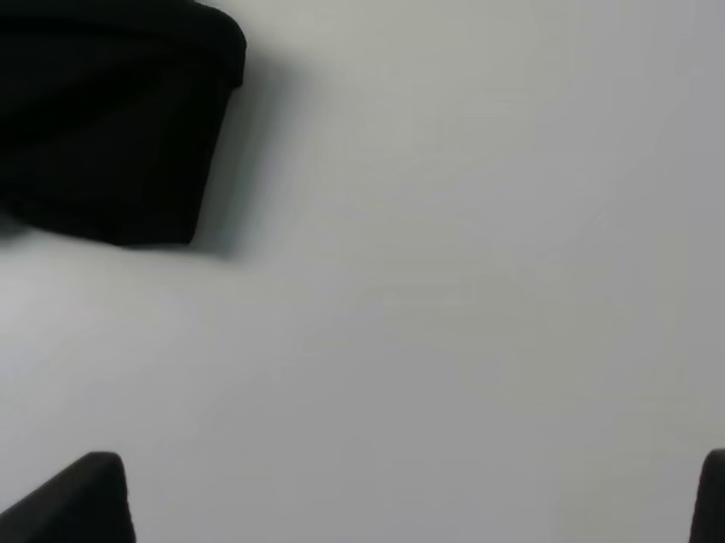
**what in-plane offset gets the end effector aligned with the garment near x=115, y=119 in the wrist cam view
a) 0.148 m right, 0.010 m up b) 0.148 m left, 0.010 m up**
b) 0.148 m left, 0.010 m up

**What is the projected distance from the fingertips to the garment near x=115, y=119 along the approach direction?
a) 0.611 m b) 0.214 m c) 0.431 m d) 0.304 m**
d) 0.304 m

